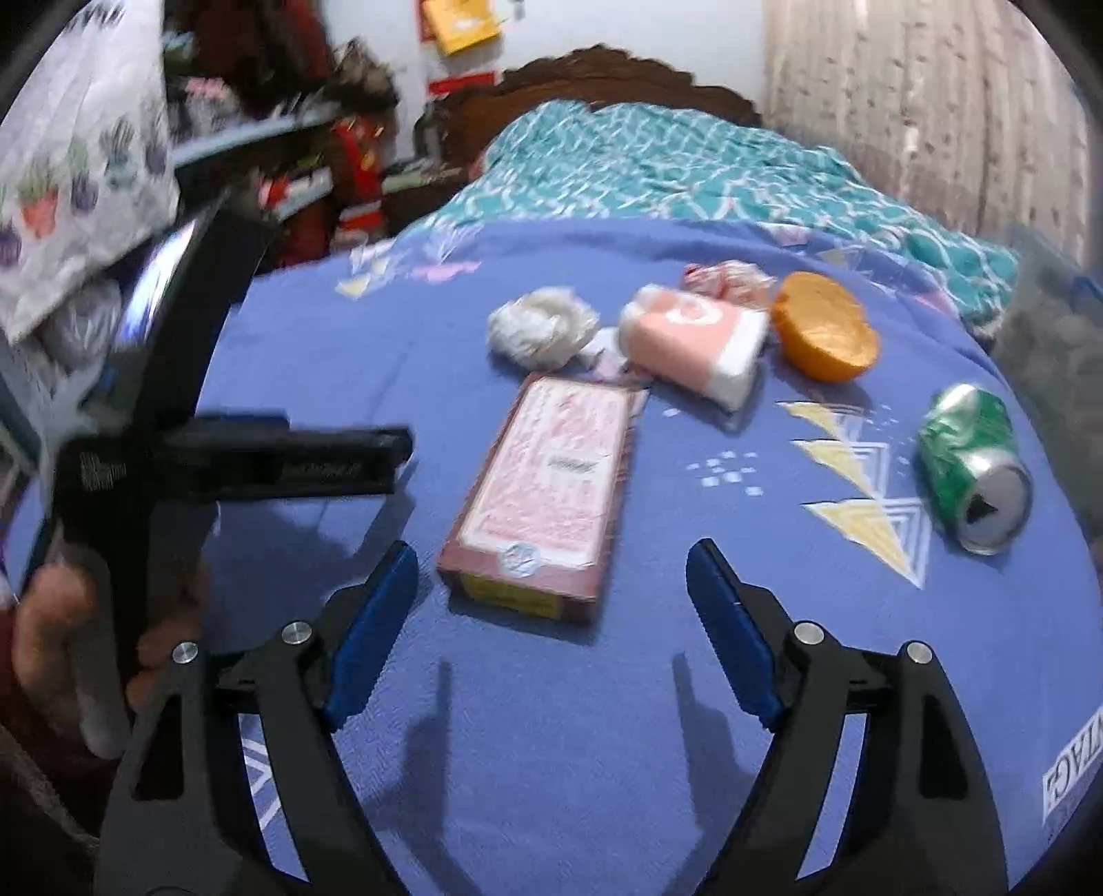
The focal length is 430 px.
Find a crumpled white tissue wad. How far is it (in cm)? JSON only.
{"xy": [542, 324], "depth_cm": 24.7}
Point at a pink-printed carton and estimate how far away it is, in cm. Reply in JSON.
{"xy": [552, 483], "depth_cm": 17.1}
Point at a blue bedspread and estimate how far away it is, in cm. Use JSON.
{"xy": [552, 759], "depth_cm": 11.4}
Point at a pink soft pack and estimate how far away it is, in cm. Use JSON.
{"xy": [697, 338], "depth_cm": 23.0}
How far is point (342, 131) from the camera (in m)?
1.37
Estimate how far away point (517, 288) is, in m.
0.38
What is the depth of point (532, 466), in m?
0.18
